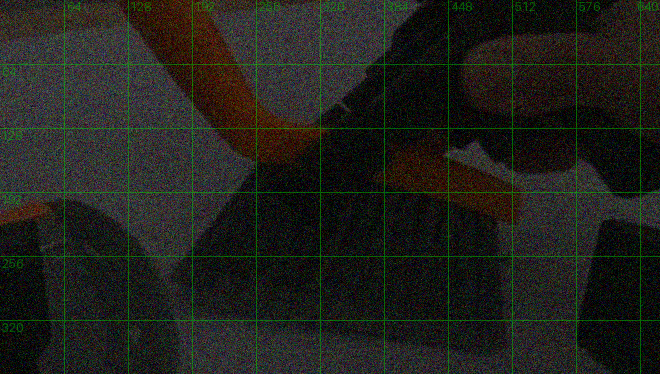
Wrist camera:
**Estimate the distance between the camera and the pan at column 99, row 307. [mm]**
204

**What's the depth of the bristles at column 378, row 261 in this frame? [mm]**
222

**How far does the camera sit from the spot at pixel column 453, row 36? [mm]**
191

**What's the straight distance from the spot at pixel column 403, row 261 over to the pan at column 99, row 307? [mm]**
122

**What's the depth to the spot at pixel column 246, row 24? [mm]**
512

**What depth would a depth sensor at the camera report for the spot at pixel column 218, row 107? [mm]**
199

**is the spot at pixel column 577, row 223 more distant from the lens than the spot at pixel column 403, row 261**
Yes

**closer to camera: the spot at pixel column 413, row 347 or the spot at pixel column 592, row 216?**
spot at pixel column 413, row 347

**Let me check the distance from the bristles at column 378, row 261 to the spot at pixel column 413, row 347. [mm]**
44

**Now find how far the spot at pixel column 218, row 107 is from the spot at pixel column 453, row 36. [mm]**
83

